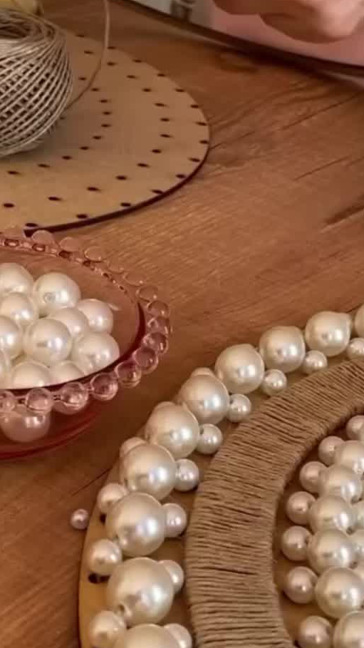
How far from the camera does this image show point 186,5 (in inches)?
41.7

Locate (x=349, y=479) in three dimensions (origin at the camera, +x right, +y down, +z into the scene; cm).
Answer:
(5, 4, 35)

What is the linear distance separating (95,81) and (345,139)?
136 mm

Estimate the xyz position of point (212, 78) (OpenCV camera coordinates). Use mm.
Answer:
(17, -140, 693)

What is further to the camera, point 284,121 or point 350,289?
point 284,121

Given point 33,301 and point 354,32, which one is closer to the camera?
point 33,301

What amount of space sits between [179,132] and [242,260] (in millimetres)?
125

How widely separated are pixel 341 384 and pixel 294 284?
0.09 m

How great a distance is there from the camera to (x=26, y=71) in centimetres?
53

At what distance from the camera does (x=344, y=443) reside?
0.37m

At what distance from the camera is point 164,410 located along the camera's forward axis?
0.37m

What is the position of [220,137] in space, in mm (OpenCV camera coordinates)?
(19, -94, 616)

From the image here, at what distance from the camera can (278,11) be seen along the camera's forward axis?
0.54m

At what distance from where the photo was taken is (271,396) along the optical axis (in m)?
0.40

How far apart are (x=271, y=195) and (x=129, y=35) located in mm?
219

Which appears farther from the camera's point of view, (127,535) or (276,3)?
(276,3)

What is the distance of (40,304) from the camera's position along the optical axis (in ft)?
1.32

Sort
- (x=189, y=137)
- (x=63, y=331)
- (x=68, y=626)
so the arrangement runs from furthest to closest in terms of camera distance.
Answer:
1. (x=189, y=137)
2. (x=63, y=331)
3. (x=68, y=626)

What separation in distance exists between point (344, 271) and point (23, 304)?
16 centimetres

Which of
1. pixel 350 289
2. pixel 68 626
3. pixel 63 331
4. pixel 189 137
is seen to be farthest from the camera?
pixel 189 137

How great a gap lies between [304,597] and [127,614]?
5 cm

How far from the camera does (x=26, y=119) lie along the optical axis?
21.3 inches

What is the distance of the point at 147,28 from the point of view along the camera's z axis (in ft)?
2.47
